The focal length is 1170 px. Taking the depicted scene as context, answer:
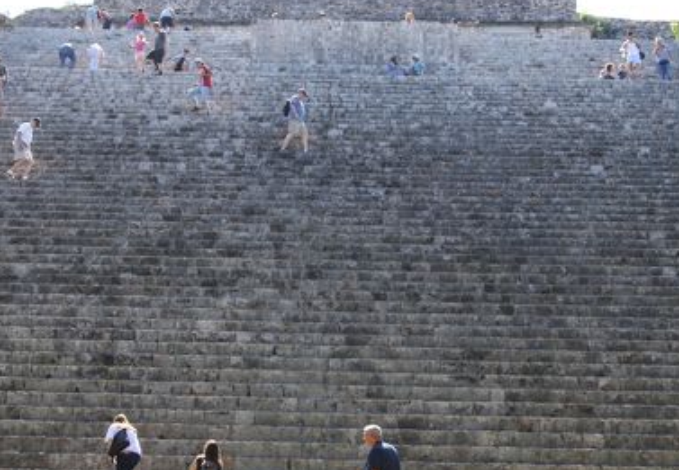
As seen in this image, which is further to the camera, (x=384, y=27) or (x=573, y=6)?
(x=573, y=6)

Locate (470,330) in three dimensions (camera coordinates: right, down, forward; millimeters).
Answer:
(1604, 1167, 14365)

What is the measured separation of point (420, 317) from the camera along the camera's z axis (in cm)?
1459

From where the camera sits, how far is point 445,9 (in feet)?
121

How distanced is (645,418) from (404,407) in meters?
2.58

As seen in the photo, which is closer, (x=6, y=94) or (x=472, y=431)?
(x=472, y=431)

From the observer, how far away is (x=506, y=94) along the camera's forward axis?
72.5 ft

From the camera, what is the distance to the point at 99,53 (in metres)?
23.3

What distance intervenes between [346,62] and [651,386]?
1520 cm

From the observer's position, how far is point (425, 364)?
536 inches

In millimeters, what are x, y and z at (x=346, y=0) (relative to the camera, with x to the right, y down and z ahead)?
(221, -7369, 36797)

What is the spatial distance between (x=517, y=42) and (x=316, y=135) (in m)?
8.29

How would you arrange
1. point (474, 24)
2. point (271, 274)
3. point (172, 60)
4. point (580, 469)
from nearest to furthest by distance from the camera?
point (580, 469) → point (271, 274) → point (172, 60) → point (474, 24)

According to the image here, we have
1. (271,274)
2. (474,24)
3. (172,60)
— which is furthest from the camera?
(474,24)

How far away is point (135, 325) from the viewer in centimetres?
1411

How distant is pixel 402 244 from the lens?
16458 millimetres

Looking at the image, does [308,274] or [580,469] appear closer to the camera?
[580,469]

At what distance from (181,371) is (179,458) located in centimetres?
165

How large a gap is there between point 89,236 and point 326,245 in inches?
131

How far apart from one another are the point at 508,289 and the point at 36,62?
44.8 feet

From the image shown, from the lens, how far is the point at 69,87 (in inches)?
854

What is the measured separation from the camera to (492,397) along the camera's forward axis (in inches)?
514

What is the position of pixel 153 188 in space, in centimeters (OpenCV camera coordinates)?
(-284, -72, 1775)
